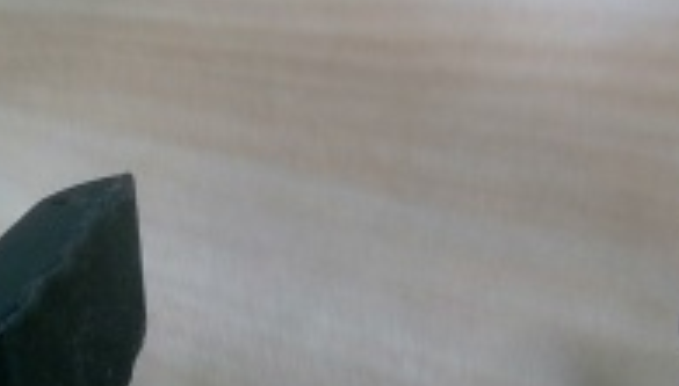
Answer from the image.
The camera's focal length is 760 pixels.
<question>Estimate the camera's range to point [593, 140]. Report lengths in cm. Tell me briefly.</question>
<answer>Close to 14.1 centimetres.</answer>
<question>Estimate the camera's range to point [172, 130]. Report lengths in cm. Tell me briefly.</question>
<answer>Close to 14.3 centimetres.</answer>
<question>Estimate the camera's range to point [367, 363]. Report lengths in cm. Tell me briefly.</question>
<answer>Close to 12.0 centimetres.</answer>
